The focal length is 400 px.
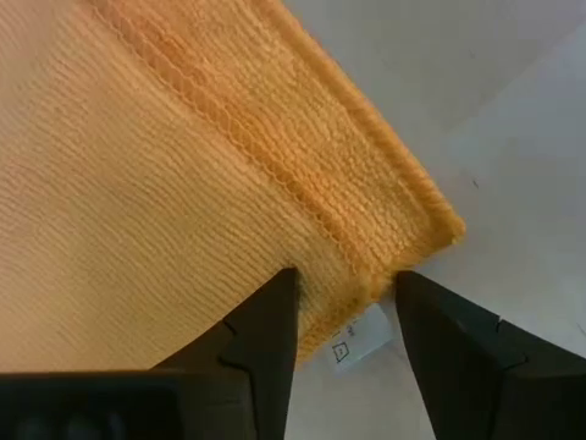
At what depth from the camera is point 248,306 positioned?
0.083m

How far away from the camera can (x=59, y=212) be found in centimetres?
11.6

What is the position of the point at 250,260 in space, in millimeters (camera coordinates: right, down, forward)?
(-11, 11, 109)

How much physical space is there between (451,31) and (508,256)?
0.060 m

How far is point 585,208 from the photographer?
9.9 centimetres

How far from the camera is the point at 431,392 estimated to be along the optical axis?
81mm

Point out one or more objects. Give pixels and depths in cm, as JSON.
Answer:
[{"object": "small white tag", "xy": [352, 340], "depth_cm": 11.4}]

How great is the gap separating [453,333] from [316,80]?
0.065 meters

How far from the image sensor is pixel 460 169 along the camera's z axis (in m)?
0.101

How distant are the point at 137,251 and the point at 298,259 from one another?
0.046 m

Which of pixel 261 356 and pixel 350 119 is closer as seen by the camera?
pixel 261 356

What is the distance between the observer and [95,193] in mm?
112

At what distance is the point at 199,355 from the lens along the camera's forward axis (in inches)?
2.51

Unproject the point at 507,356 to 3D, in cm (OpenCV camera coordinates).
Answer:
(3.3, 2.1, 5.9)

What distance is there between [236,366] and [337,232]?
0.052 metres

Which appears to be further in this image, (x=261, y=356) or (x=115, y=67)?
(x=115, y=67)

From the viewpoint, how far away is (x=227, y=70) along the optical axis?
98 millimetres
